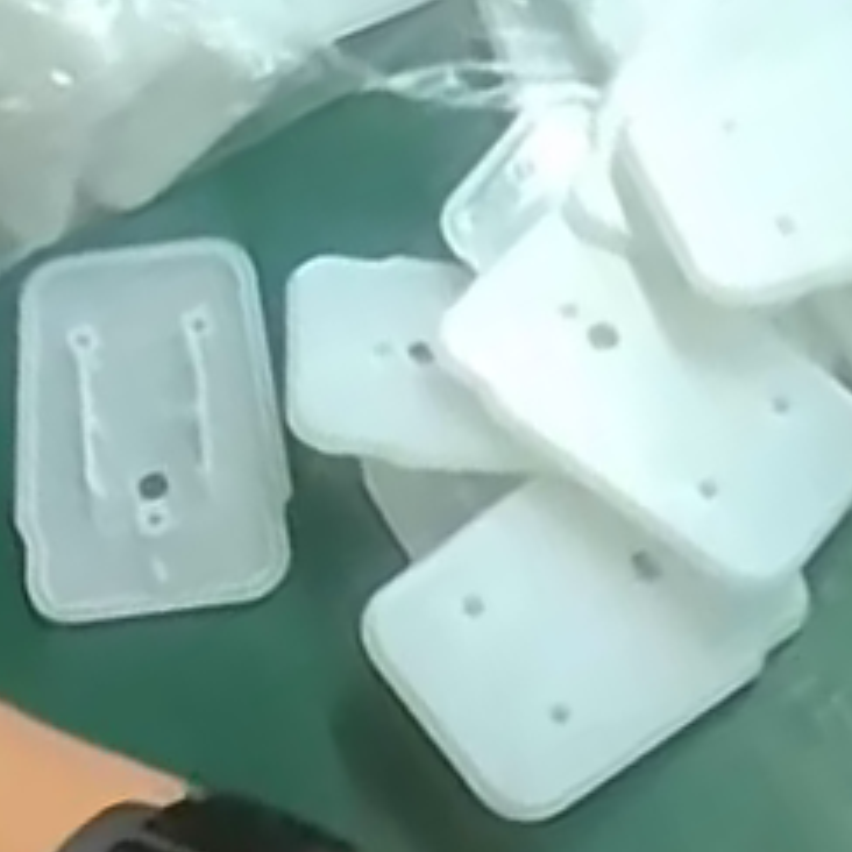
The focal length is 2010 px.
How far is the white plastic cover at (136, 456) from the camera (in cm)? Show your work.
Endpoints: (155, 243), (155, 618)
True span: about 6.4 cm
Span in the image = 618 - 243 = 375 px
Distance from the camera = focal length * true span / span in the image = 2010 * 6.4 / 375 = 34.3 cm
